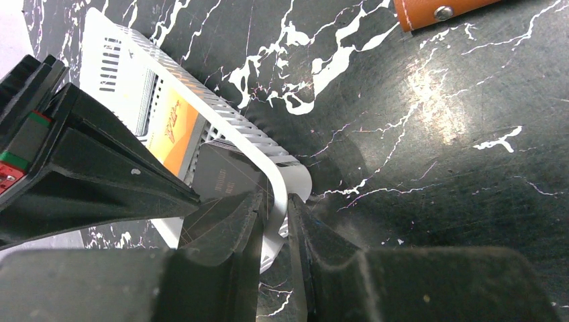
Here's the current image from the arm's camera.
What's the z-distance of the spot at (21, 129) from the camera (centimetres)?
Its depth is about 10.2 centimetres.
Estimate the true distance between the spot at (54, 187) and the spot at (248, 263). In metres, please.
approx 0.098 metres
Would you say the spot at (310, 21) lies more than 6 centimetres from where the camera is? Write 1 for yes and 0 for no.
1
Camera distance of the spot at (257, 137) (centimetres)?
It's 17.7 centimetres away.
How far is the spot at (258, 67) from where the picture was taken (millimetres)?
It's roughly 187 millimetres from the lens.
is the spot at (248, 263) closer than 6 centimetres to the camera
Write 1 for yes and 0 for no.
0
